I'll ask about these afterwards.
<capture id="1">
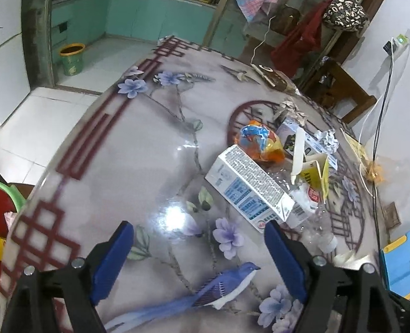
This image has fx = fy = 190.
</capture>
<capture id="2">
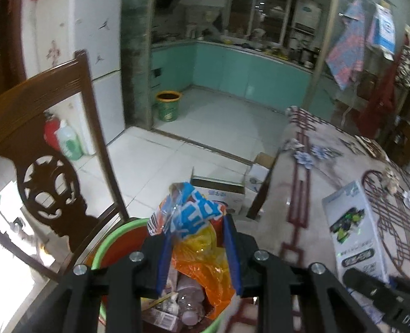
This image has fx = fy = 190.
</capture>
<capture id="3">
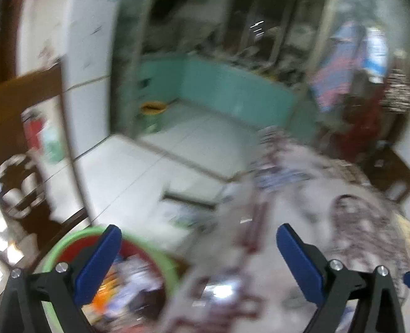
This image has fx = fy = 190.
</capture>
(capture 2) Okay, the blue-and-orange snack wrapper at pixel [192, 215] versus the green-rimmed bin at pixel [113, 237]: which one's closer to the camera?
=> the blue-and-orange snack wrapper
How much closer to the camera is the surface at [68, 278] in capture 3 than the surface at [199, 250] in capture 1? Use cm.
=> 14.9 cm
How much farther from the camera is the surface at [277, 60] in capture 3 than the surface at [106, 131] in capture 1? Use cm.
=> 226.8 cm
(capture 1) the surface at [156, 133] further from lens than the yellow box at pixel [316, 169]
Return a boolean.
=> true
